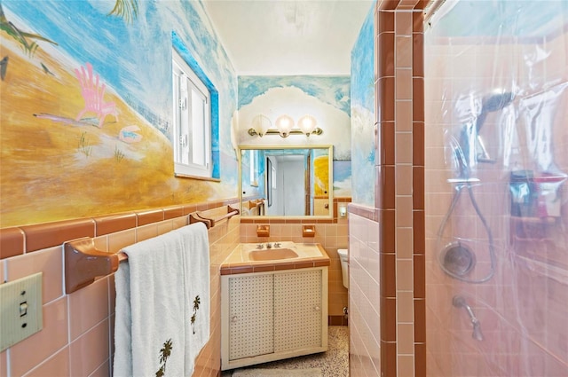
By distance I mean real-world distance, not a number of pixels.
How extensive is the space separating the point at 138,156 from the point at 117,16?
1.35ft

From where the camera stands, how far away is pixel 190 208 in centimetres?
117

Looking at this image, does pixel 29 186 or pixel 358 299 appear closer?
pixel 29 186

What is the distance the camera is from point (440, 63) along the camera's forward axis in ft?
3.09

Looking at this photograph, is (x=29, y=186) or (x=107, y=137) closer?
(x=29, y=186)

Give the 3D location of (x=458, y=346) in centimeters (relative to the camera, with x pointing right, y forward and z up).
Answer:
(68, 92, -61)

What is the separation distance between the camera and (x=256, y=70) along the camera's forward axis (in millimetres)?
2311

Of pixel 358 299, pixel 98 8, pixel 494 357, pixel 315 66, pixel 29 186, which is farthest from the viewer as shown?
pixel 315 66

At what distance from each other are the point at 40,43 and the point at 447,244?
53.4 inches

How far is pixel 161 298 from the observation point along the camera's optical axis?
27.7 inches

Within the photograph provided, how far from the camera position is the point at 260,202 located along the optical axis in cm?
244

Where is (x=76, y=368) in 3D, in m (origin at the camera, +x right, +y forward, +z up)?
(-0.47, 0.53, -0.41)

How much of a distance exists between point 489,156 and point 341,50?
1578mm

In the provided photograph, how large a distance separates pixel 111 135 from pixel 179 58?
0.89 m

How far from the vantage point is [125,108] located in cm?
73

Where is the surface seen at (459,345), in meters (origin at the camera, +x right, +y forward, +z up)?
(0.68, 0.92, -0.61)

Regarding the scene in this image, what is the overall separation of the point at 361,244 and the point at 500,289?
54 cm

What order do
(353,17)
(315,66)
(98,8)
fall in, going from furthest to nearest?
(315,66), (353,17), (98,8)

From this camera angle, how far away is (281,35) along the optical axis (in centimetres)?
176

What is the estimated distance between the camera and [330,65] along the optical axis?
2.21 meters

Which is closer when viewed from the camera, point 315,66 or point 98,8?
point 98,8

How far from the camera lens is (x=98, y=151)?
0.62 m

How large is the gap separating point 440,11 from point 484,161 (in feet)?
1.93
